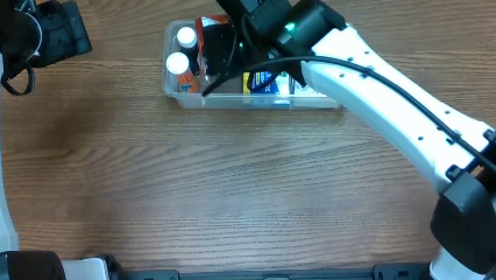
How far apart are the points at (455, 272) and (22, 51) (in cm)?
54.4
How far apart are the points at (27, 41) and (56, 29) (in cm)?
5.6
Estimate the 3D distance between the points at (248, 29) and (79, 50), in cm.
20.7
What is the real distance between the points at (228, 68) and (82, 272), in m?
0.300
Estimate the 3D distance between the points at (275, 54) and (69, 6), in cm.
28.0
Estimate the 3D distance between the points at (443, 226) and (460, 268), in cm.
14.8
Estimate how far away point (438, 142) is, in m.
0.450
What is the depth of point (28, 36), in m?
0.576
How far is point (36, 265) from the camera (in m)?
0.429
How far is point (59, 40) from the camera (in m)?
0.626
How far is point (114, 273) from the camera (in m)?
0.693
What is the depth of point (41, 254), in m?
0.443
